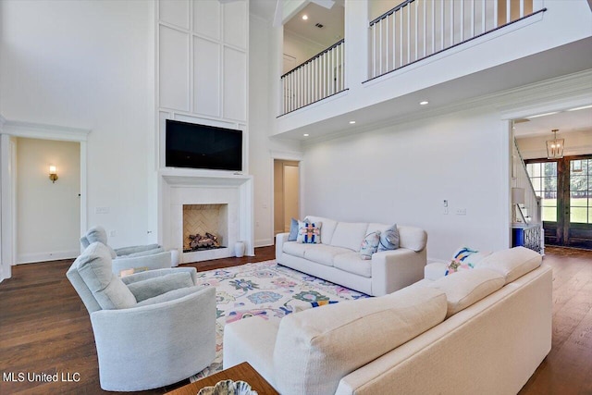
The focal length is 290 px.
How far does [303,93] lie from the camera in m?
6.36

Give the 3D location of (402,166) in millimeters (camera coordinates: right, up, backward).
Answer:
(2050, 603, -5508)

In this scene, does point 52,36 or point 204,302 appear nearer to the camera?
point 204,302

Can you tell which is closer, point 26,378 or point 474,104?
point 26,378

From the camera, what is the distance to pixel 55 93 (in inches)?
194

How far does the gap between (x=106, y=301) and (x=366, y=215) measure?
515cm

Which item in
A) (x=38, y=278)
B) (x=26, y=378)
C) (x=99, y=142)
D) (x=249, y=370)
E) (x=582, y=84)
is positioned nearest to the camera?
(x=249, y=370)

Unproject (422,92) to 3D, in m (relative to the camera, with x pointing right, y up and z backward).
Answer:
(1.79, 1.49, -4.06)

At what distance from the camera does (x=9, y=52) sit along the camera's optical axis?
15.0 feet

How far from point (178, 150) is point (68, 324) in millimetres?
3266

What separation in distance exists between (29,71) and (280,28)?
503cm

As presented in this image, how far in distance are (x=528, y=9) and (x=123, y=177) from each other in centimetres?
796

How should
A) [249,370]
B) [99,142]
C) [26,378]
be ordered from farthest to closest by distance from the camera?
1. [99,142]
2. [26,378]
3. [249,370]

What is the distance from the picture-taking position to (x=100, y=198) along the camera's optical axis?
5262mm

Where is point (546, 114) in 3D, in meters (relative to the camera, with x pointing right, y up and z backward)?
(3.45, 1.15, -3.95)

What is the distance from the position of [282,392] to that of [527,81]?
4.71m

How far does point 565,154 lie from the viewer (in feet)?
23.6

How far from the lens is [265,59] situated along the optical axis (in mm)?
7238

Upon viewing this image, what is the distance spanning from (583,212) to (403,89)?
20.9 feet

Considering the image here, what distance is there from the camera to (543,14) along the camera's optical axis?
290cm

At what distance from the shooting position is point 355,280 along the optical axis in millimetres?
3725

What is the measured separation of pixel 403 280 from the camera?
3.57 m

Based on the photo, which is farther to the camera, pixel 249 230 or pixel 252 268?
pixel 249 230
